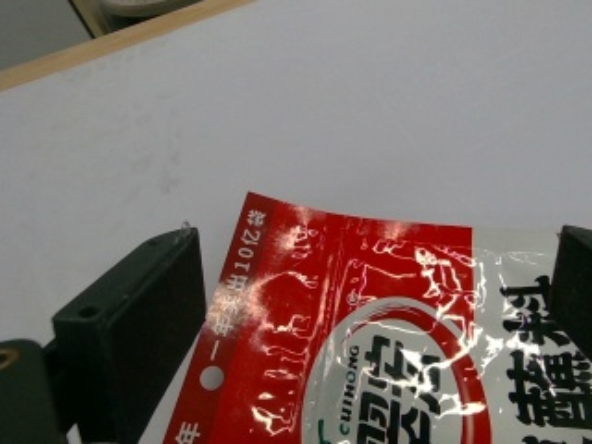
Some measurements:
Tell me if point (86, 234) is beyond 0.1 m from the camera. True or false?
Answer:
True
Tell me if point (446, 117) is beyond 0.5 m from the camera. True or false?
Answer:
False
Tell me if point (317, 265) is beyond 0.3 m from the camera. True or false?
Answer:
False
